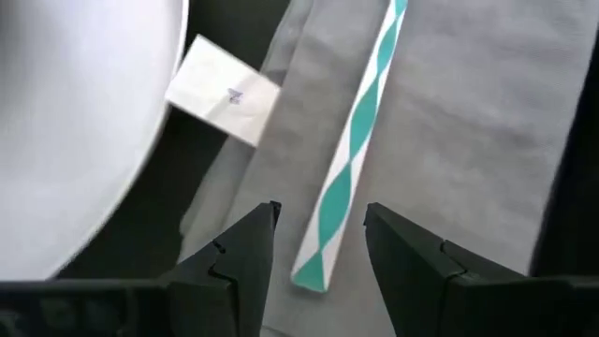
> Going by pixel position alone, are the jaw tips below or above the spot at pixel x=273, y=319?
In the picture, the jaw tips are above the spot at pixel x=273, y=319.
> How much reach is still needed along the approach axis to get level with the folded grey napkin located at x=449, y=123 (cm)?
2.5 cm ahead.
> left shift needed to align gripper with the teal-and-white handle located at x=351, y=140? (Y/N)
N
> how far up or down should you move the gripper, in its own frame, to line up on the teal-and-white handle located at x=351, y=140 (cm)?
Shift 2.3 cm up.
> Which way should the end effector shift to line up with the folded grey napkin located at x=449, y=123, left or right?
Should be right.
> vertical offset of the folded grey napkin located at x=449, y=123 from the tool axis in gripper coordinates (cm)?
Move 2.9 cm up.
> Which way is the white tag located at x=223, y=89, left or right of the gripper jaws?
My answer: left.
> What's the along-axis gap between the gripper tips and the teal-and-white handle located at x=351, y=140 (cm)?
2.0 cm ahead.
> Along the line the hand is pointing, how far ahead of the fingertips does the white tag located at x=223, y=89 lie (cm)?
About 1.8 cm, forward only.
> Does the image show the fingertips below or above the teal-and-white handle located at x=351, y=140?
The fingertips appear below the teal-and-white handle located at x=351, y=140 in the image.
